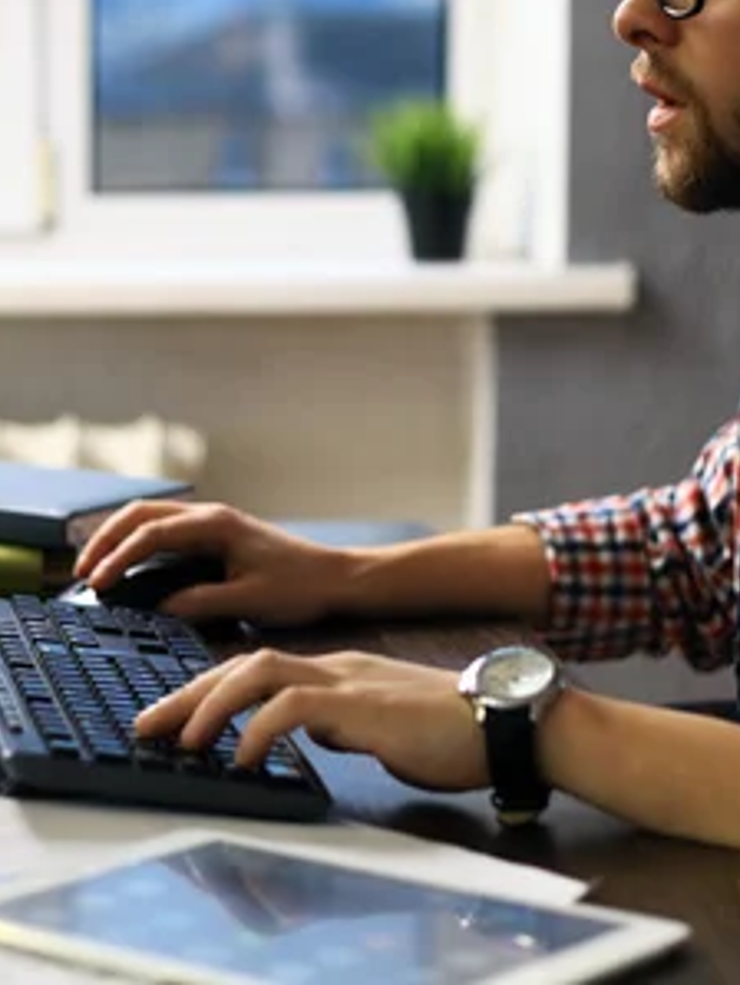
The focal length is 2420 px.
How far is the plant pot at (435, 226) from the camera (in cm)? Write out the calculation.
Endpoints: (435, 190), (435, 262)
Real size ≈ 8.0 cm
Apparent size = 262 − 190 = 72 px
Distance = focal length × real size / apparent size = 2420 × 8.0 / 72 = 268.9 cm
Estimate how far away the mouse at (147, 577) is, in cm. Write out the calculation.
Endpoints: (83, 605), (216, 554)
Real size ≈ 8.4 cm
Apparent size = √((216 − 83)² + (605 − 554)²) = 142 px
Distance = focal length × real size / apparent size = 2420 × 8.4 / 142 = 143.2 cm
